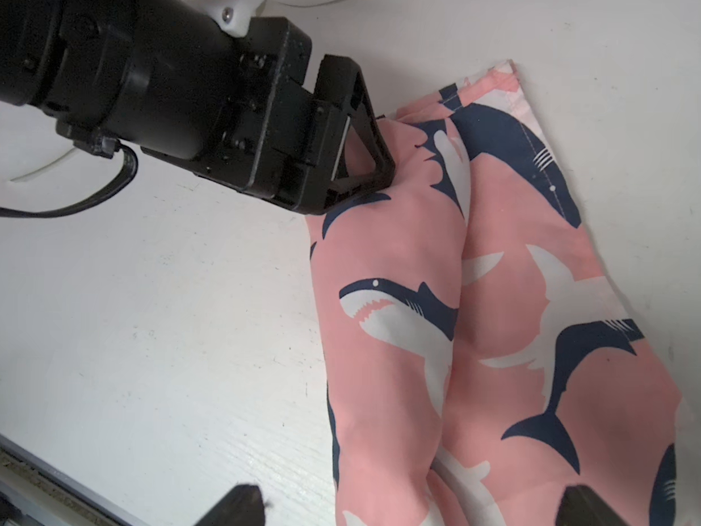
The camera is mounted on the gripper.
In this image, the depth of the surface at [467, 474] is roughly 22.4 cm.
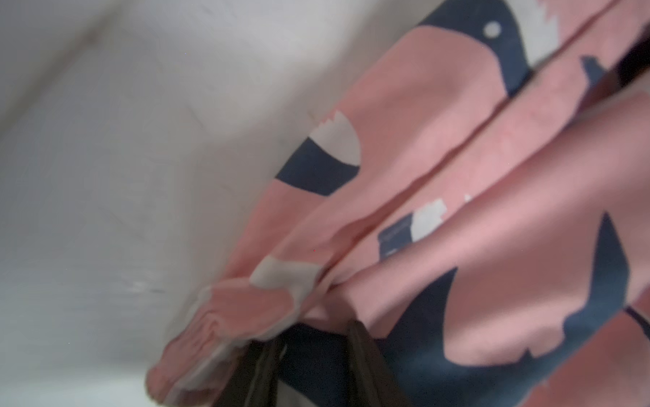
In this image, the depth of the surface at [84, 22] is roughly 5.9 cm.
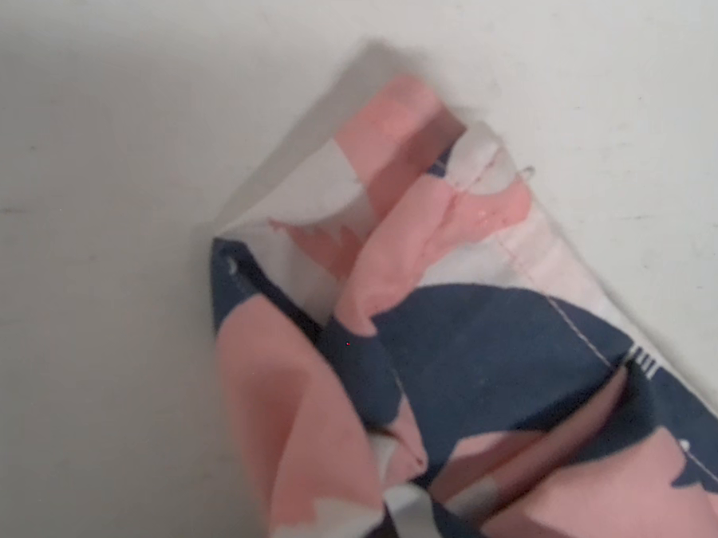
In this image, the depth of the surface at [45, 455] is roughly 8.0 cm.
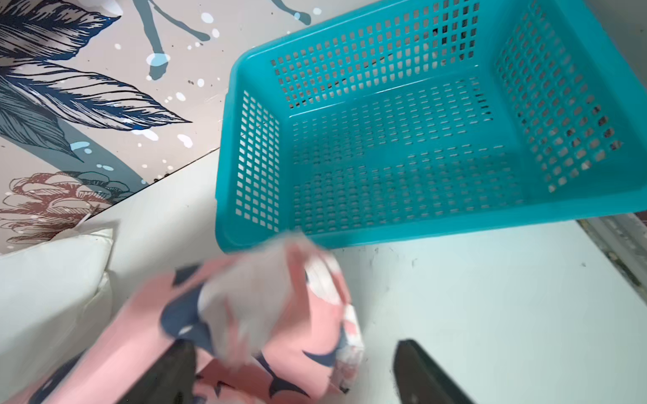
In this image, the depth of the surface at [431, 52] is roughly 37.6 cm.
